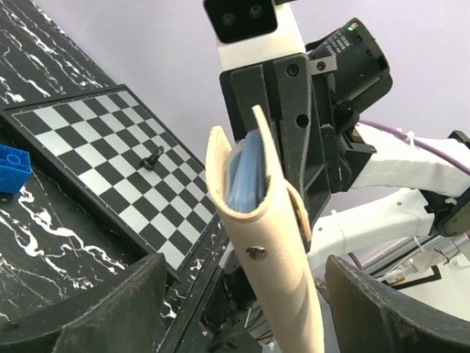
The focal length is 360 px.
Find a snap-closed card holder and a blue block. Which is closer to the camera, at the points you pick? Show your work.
Snap-closed card holder: pixel (265, 234), depth ≈ 11.6 cm
Blue block: pixel (6, 169), depth ≈ 36.6 cm
Compare the depths: 11.6 < 36.6
Closer: snap-closed card holder
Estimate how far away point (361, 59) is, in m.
0.292
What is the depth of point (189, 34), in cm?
69.7
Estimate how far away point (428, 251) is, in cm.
76.6
